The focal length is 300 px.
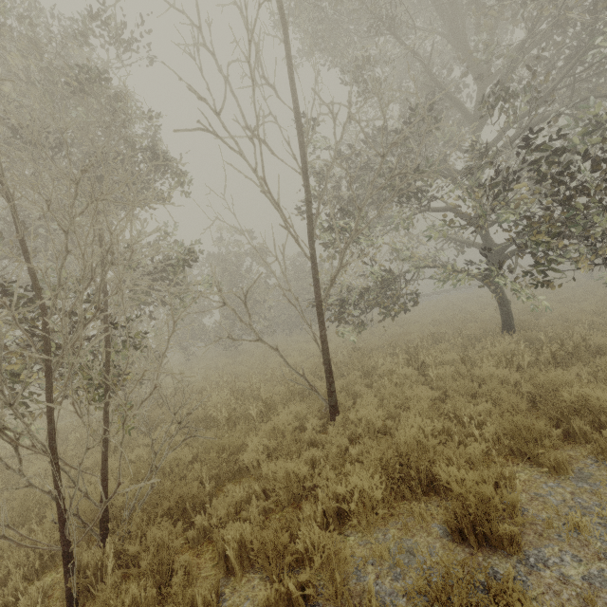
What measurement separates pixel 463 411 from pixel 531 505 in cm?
218

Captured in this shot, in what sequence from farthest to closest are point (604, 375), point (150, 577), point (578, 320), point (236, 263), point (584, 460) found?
point (236, 263) → point (578, 320) → point (604, 375) → point (584, 460) → point (150, 577)

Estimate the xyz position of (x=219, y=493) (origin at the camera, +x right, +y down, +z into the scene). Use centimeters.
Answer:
(-141, 319, 509)

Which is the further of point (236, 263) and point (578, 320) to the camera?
point (236, 263)

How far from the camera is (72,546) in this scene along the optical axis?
334 cm

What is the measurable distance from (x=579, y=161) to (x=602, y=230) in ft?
4.26

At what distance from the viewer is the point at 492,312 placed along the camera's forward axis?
49.9 ft

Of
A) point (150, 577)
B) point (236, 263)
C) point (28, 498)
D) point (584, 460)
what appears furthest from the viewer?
point (236, 263)

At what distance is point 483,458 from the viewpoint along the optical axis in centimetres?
440

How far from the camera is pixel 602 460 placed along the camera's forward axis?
4031 mm

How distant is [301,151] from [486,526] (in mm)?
6602

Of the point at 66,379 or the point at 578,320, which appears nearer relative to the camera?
the point at 66,379

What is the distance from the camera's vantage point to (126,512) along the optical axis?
13.2 ft

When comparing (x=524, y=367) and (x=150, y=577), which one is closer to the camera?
(x=150, y=577)

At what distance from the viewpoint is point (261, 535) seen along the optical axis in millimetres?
3168

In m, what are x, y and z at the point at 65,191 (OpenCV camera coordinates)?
(-5.52, -2.61, 7.05)

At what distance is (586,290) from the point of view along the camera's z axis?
1594 centimetres

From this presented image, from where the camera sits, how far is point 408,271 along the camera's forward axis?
1062 centimetres

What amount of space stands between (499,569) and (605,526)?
125cm

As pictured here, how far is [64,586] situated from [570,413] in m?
7.28

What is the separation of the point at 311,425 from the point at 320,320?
2.31 meters

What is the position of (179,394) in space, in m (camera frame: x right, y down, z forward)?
(-3.98, 2.91, 9.76)

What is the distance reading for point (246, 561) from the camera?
350cm
